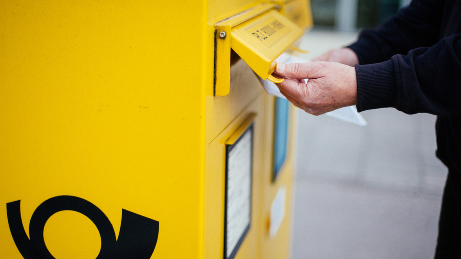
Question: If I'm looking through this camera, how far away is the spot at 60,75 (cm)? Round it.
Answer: 108 cm.

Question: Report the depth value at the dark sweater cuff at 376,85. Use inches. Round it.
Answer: 45 in.

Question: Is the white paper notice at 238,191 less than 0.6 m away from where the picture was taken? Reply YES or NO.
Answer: NO.

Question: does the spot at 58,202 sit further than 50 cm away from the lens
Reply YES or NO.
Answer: YES.

